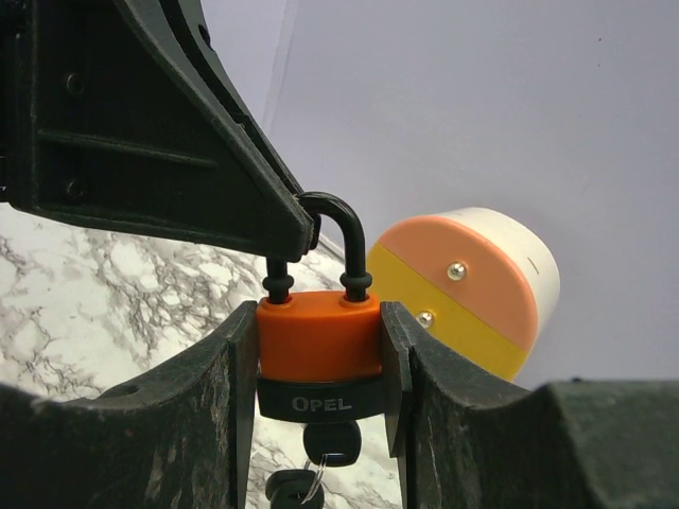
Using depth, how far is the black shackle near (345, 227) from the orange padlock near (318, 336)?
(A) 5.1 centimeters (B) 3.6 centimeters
B
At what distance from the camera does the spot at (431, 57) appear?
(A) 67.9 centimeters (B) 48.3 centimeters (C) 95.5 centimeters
A
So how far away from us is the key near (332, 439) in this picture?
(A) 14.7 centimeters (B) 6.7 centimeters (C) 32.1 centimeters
A
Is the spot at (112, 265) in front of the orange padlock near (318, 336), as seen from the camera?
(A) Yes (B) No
B
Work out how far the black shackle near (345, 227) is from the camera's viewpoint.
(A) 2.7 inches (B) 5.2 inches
B
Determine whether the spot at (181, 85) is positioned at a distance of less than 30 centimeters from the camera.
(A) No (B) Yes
B
